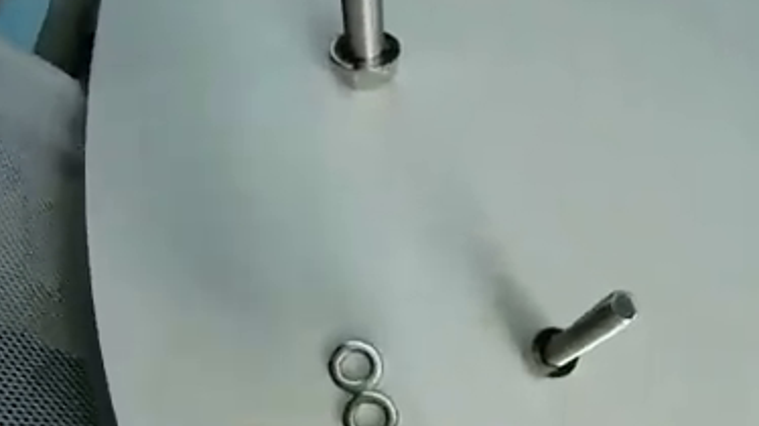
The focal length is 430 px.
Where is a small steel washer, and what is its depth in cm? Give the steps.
Pixel: (368, 398)
Edges: (343, 417), (398, 417)
Span in the image = 398 - 343 = 55 px
Physical span: about 1.9 cm
Depth = focal length * physical span / span in the image = 430 * 1.9 / 55 = 14.9 cm
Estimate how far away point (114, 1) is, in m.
0.31
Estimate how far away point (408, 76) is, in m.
0.21
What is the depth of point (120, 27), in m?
0.28
